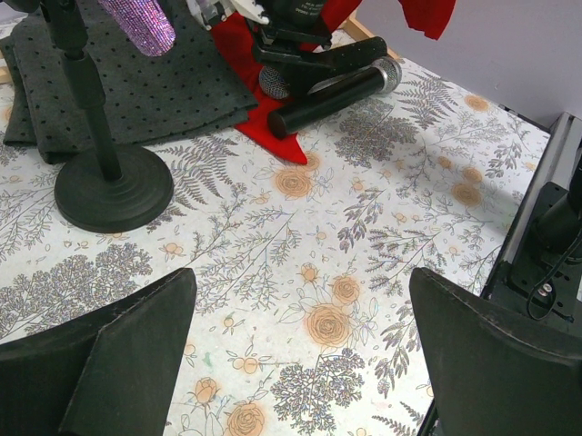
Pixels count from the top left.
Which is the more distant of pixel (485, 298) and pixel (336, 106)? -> pixel (336, 106)
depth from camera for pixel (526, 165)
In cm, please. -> 53
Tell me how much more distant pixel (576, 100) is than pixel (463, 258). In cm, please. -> 20
